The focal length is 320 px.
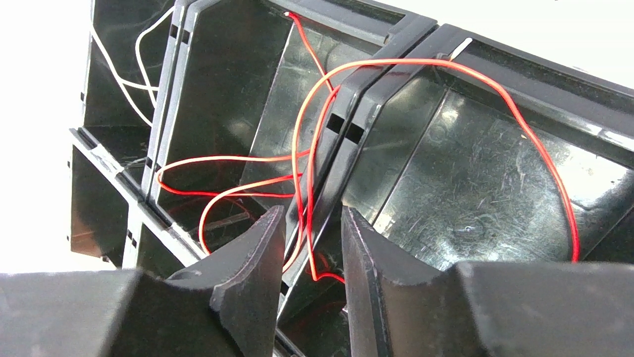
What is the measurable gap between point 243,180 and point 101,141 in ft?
0.41

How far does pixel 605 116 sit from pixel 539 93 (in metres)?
0.03

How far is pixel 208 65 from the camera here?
0.689 feet

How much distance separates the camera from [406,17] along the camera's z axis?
156 mm

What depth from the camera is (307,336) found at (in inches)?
7.02

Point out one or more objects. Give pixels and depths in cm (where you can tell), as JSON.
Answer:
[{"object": "glossy black organiser bin", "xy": [349, 111], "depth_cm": 13.7}, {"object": "thin red wire", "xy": [508, 97]}]

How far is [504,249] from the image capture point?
0.18m

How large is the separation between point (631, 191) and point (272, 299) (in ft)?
0.56

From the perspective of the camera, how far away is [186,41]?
0.638ft

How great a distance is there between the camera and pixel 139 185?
23.6cm

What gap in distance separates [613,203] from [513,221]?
0.04 metres

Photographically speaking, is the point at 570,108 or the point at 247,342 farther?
the point at 570,108

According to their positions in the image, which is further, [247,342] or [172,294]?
[247,342]

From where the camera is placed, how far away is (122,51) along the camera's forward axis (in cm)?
26.7

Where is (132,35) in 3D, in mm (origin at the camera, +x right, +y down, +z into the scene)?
(-151, -119, 265)

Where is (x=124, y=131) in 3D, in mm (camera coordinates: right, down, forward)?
(-176, -43, 295)

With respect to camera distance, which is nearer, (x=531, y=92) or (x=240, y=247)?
(x=240, y=247)

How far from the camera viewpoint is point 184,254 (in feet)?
0.67
